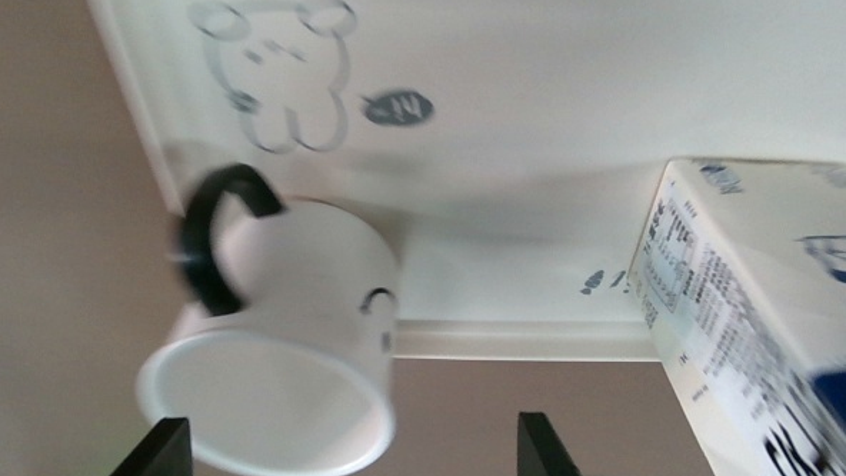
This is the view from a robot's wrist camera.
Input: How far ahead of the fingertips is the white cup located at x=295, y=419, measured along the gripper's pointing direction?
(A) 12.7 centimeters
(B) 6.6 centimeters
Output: (B)
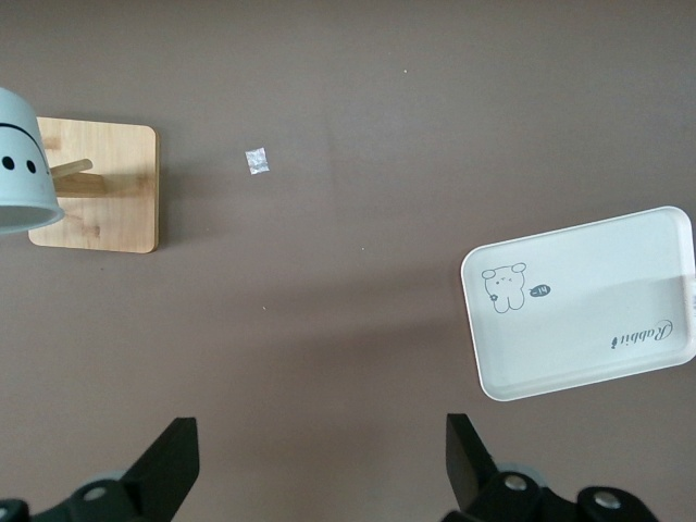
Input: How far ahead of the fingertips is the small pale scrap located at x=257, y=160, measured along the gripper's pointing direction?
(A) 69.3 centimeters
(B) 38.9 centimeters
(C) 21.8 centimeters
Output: (B)
